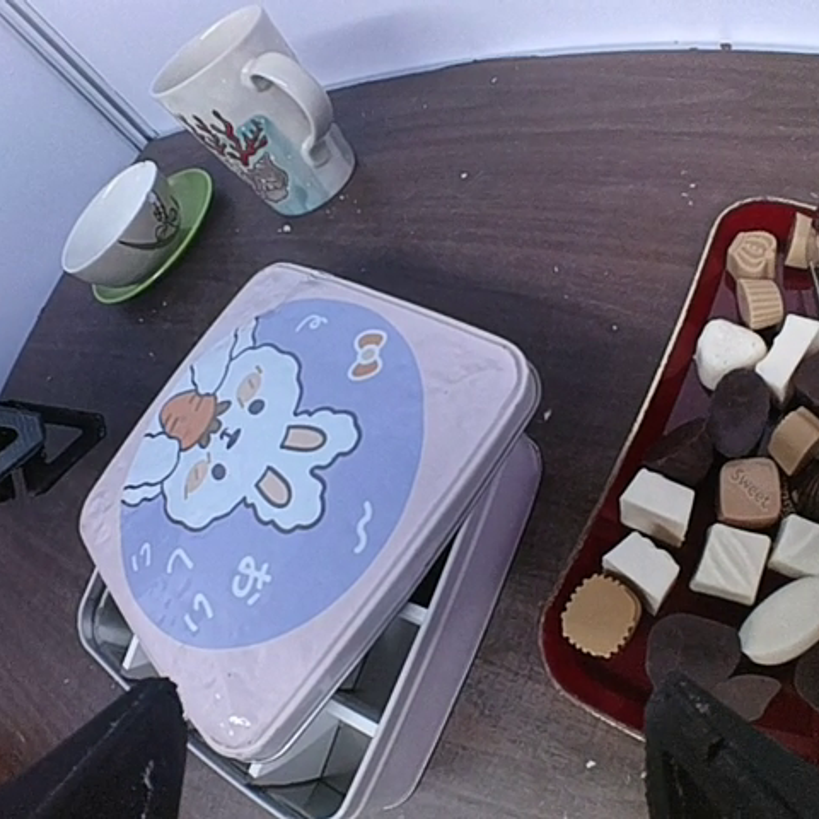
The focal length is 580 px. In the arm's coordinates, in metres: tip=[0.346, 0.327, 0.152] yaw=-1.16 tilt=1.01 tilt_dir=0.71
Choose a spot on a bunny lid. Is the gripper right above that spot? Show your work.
Bunny lid: pixel (301, 470)
Spot straight below the gripper: (566, 704)
Error right in the picture: about -0.073 m
Error up in the picture: about 0.087 m
Picture right, in the arm's axes = (cos(yaw), sin(yaw)) = (cos(-1.16), sin(-1.16)) = (0.399, -0.917)
Picture up, in the arm's axes = (-sin(yaw), cos(yaw)) = (0.917, 0.399)
Move = error right * picture right + error up * picture up = -0.073 * (0.399, -0.917) + 0.087 * (0.917, 0.399) = (0.051, 0.102) m
Target = tip + move = (0.346, 0.327) + (0.051, 0.102) = (0.397, 0.429) m
Distance to move = sqrt(0.051^2 + 0.102^2) = 0.114 m
Lined up (within 0.02 m)? 0.114 >= 0.02, so no
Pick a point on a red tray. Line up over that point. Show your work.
Red tray: pixel (611, 686)
Spot straight below the gripper: (566, 704)
Error right in the picture: about 0.019 m
Error up in the picture: about 0.005 m
Picture right, in the arm's axes = (cos(yaw), sin(yaw)) = (cos(-1.16), sin(-1.16)) = (0.399, -0.917)
Picture up, in the arm's axes = (-sin(yaw), cos(yaw)) = (0.917, 0.399)
Move = error right * picture right + error up * picture up = 0.019 * (0.399, -0.917) + 0.005 * (0.917, 0.399) = (0.012, -0.015) m
Target = tip + move = (0.346, 0.327) + (0.012, -0.015) = (0.358, 0.312) m
Distance to move = sqrt(0.012^2 + (-0.015)^2) = 0.019 m
Lined up before moving (within 0.02 m)? 0.019 < 0.02, so yes
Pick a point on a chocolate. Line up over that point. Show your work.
Chocolate: pixel (741, 396)
Spot straight below the gripper: (566, 704)
Error right in the picture: about 0.090 m
Error up in the picture: about 0.104 m
Picture right, in the arm's axes = (cos(yaw), sin(yaw)) = (cos(-1.16), sin(-1.16)) = (0.399, -0.917)
Picture up, in the arm's axes = (-sin(yaw), cos(yaw)) = (0.917, 0.399)
Move = error right * picture right + error up * picture up = 0.090 * (0.399, -0.917) + 0.104 * (0.917, 0.399) = (0.131, -0.041) m
Target = tip + move = (0.346, 0.327) + (0.131, -0.041) = (0.477, 0.286) m
Distance to move = sqrt(0.131^2 + (-0.041)^2) = 0.137 m
Lined up before moving (within 0.02 m)? 0.137 >= 0.02, so no
